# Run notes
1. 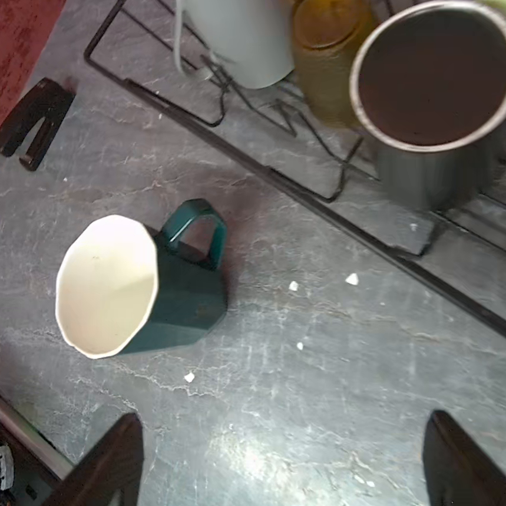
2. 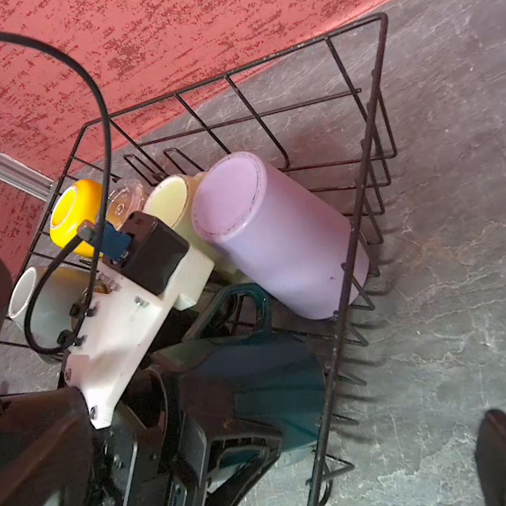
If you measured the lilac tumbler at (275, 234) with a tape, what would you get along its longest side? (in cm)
Approx. 12.0 centimetres
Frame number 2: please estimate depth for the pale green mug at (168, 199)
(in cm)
Approx. 32.8 centimetres
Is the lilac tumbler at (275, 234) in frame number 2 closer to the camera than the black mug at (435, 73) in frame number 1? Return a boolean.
False
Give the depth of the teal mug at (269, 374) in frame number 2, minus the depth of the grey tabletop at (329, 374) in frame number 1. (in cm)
-6.3 centimetres
